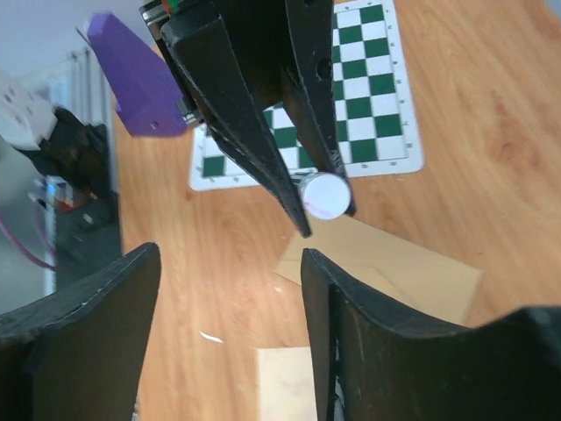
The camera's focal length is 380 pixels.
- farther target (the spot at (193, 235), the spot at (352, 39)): The spot at (352, 39)
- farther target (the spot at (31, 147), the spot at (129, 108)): The spot at (129, 108)
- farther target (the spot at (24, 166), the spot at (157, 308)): The spot at (24, 166)
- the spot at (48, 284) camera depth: 21 inches
